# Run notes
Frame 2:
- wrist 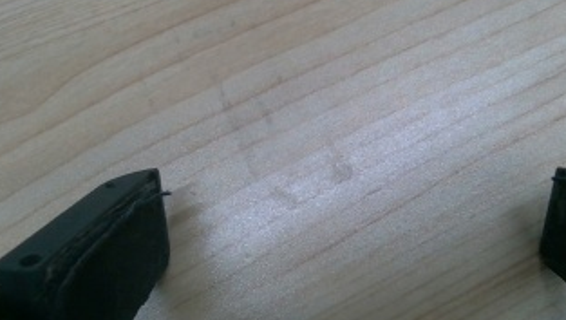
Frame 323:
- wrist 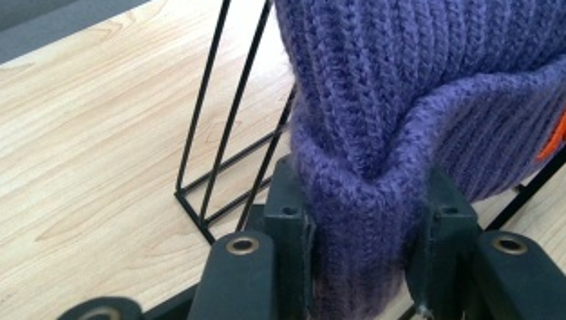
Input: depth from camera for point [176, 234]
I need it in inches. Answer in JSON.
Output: {"answer_in": 10.3}
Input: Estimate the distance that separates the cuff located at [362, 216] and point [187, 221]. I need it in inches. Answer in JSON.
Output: {"answer_in": 8.3}
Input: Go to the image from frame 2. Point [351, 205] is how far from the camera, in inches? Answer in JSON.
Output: {"answer_in": 4.0}
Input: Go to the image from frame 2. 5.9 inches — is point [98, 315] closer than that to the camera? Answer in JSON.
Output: {"answer": true}
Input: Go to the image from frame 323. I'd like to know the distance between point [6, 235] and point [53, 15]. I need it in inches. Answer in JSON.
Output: {"answer_in": 52.1}
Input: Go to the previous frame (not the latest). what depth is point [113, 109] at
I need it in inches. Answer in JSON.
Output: {"answer_in": 4.5}
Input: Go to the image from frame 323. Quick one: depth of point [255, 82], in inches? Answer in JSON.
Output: {"answer_in": 13.2}
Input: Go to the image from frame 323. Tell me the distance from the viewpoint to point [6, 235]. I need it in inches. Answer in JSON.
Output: {"answer_in": 10.6}
